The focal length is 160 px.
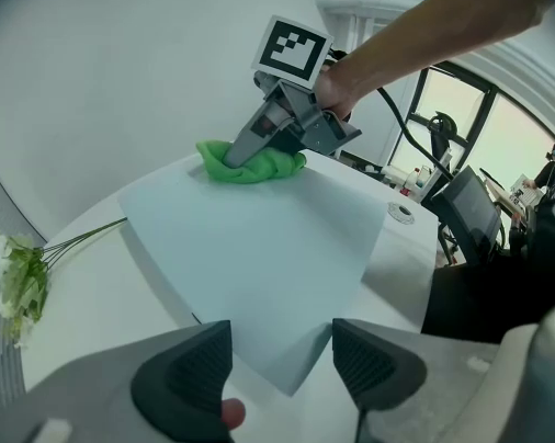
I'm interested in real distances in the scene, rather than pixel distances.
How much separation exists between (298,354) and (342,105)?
0.259 meters

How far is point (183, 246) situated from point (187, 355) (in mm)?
92

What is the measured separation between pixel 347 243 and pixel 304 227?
0.126 feet

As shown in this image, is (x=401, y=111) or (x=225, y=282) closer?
(x=225, y=282)

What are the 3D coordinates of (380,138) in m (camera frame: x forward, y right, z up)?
(2.108, 1.495, 1.253)

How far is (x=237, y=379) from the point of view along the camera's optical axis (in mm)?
103

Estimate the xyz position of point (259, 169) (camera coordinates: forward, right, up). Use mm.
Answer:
(220, -24, 71)

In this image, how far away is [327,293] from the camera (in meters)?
0.106

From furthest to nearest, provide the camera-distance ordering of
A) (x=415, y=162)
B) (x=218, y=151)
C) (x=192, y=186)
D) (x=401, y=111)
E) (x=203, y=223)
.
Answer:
(x=415, y=162), (x=401, y=111), (x=218, y=151), (x=192, y=186), (x=203, y=223)

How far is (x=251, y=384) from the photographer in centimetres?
10.1

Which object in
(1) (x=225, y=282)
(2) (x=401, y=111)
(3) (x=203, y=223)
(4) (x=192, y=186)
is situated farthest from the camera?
(2) (x=401, y=111)

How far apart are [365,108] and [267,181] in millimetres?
2635

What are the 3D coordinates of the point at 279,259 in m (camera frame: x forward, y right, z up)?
(0.120, 0.001, -0.028)

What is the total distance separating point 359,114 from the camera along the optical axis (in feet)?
6.681

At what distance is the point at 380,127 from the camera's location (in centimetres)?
202.6

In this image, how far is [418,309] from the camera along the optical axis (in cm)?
15.1

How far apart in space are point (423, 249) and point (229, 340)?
1.023 feet

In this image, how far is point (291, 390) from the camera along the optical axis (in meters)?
0.067

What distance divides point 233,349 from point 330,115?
0.820 ft

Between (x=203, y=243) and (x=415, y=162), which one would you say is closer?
(x=203, y=243)

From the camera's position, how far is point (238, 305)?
3.91 inches

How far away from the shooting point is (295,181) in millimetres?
215

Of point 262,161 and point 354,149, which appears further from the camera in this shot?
point 354,149
